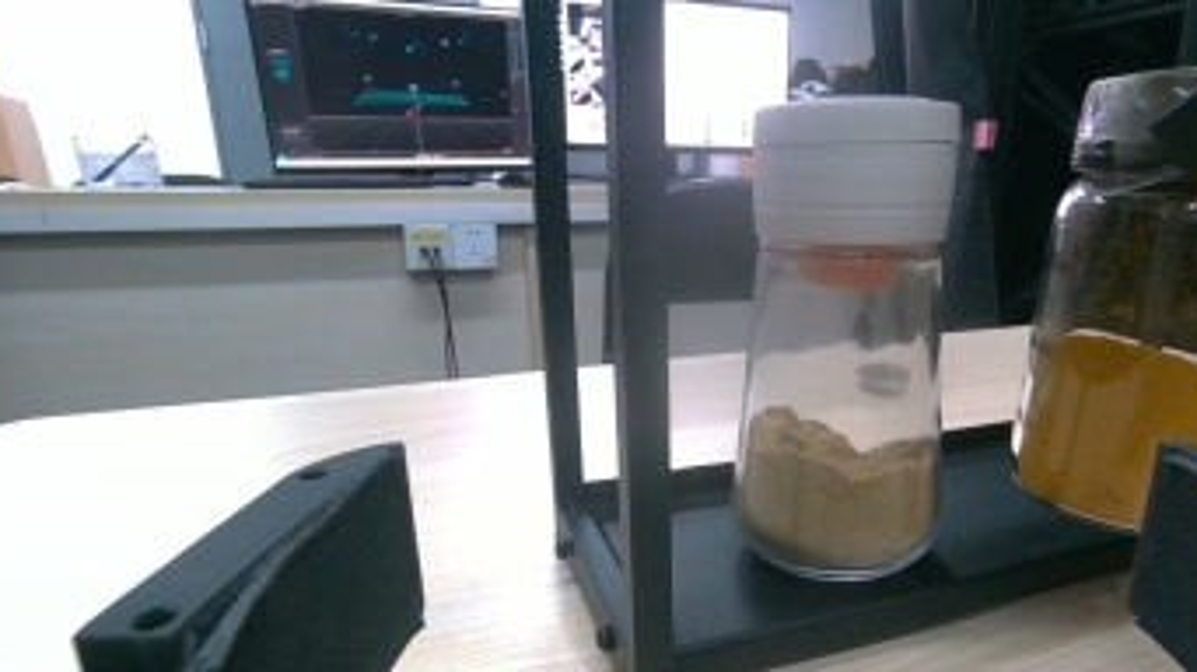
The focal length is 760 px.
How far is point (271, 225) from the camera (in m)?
1.408
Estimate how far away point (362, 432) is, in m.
0.485
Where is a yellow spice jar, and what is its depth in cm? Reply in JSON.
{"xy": [1167, 351], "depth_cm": 22.0}
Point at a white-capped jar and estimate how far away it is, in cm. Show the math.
Position in the image: (848, 330)
Endpoints: (830, 579), (855, 101)
Size in pixels = √((855 - 830)² + (579 - 101)²) = 479 px
Actual size ≈ 15.5 cm
Distance from the camera = focal length × actual size / size in pixels = 760 × 15.5 / 479 = 24.6 cm
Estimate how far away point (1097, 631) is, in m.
0.274
